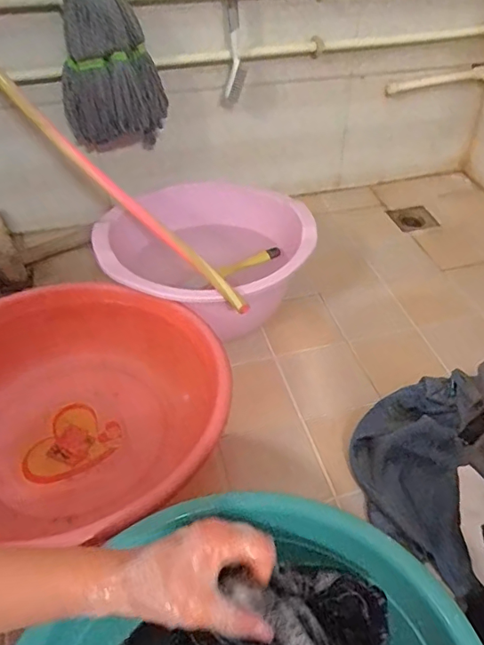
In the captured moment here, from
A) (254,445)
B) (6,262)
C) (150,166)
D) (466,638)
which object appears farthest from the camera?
(150,166)

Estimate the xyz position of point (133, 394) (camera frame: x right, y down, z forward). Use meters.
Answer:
(-0.169, 0.114, 0.810)

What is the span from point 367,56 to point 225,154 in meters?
0.399

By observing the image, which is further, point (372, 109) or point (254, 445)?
point (372, 109)

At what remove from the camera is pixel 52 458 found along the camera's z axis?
730 mm

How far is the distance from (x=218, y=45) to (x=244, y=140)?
0.221 metres

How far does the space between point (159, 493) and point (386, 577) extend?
0.261 meters

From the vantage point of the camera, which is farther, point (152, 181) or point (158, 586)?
point (152, 181)

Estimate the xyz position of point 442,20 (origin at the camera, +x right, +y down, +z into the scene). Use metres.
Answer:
(0.470, -0.703, 1.191)

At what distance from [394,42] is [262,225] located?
0.571m

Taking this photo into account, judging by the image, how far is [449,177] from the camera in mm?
1455

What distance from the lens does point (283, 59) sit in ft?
3.751

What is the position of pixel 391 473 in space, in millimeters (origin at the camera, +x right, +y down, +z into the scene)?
(224, 225, 735)

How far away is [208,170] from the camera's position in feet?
4.179

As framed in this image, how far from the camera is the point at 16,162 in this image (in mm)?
1071

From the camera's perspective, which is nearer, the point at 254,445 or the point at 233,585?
the point at 233,585

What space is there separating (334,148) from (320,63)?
0.209 metres

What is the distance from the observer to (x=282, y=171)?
52.08 inches

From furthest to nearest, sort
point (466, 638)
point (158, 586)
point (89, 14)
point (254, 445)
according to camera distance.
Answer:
point (89, 14)
point (254, 445)
point (466, 638)
point (158, 586)

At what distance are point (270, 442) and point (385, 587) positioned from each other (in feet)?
1.103

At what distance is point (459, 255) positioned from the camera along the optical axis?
1.192 metres

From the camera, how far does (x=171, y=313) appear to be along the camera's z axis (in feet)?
2.693

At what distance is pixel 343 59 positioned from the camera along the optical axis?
1.194 meters
